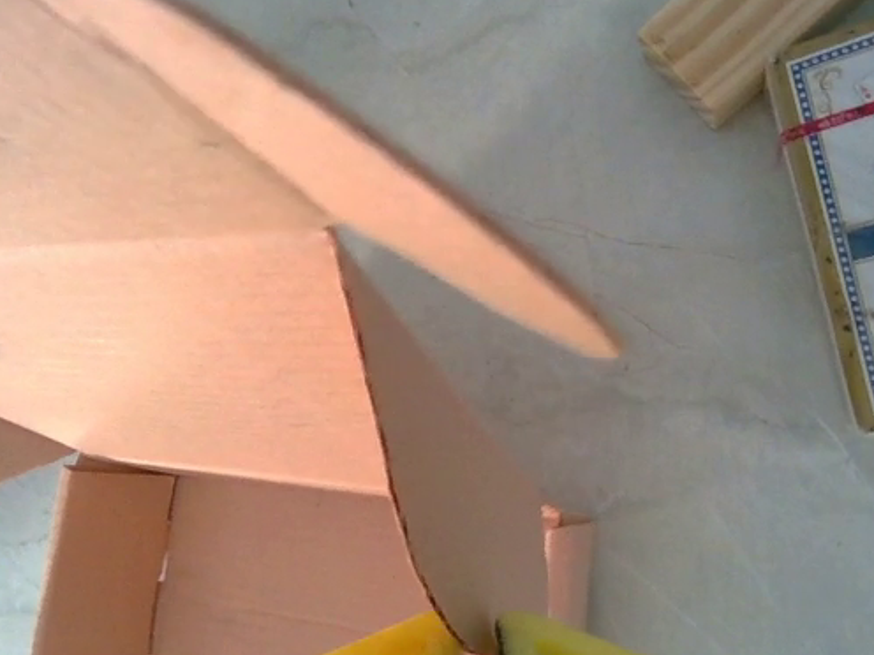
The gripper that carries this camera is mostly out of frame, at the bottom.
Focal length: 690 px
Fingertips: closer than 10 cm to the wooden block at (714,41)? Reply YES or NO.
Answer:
NO
